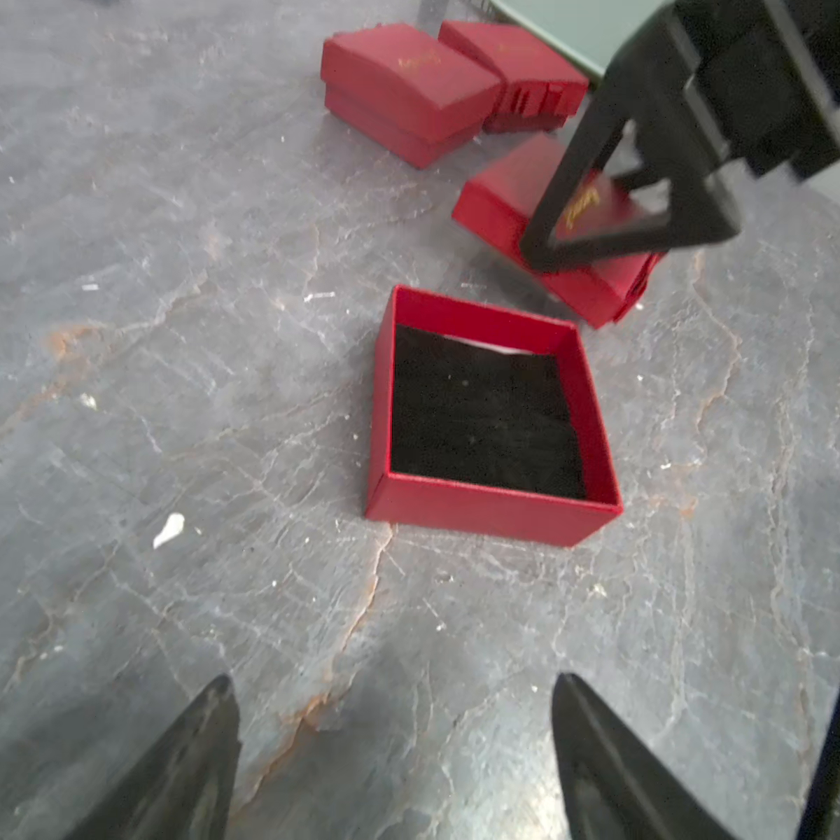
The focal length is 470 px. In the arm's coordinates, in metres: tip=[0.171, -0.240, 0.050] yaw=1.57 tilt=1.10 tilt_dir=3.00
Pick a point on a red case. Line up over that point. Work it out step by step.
Red case: pixel (600, 290)
Going straight down, the gripper lands at: (347, 715)
Error right in the image ≈ 0.098 m
Error up in the image ≈ 0.153 m
Image right, in the arm's axes = (cos(yaw), sin(yaw)) = (cos(1.57), sin(1.57)) = (0.001, 1.000)
Image up, in the arm's axes = (-sin(yaw), cos(yaw)) = (-1.000, 0.001)
Move = error right × image right + error up × image up = 0.098 × (0.001, 1.000) + 0.153 × (-1.000, 0.001) = (-0.153, 0.098) m
Goal = tip + move = (0.171, -0.240) + (-0.153, 0.098) = (0.018, -0.142) m
Length of the move = √((-0.153)² + 0.098²) = 0.182 m
Lined up to begin with (within 0.02 m)? 0.182 ≥ 0.02, so no
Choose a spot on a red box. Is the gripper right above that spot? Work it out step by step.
Red box: pixel (437, 502)
Going straight down, the gripper lands at: (347, 715)
Error right in the image ≈ 0.022 m
Error up in the image ≈ 0.055 m
Image right, in the arm's axes = (cos(yaw), sin(yaw)) = (cos(1.57), sin(1.57)) = (0.001, 1.000)
Image up, in the arm's axes = (-sin(yaw), cos(yaw)) = (-1.000, 0.001)
Move = error right × image right + error up × image up = 0.022 × (0.001, 1.000) + 0.055 × (-1.000, 0.001) = (-0.055, 0.022) m
Goal = tip + move = (0.171, -0.240) + (-0.055, 0.022) = (0.116, -0.218) m
Length of the move = √((-0.055)² + 0.022²) = 0.059 m
Lined up (within 0.02 m)? 0.059 ≥ 0.02, so no
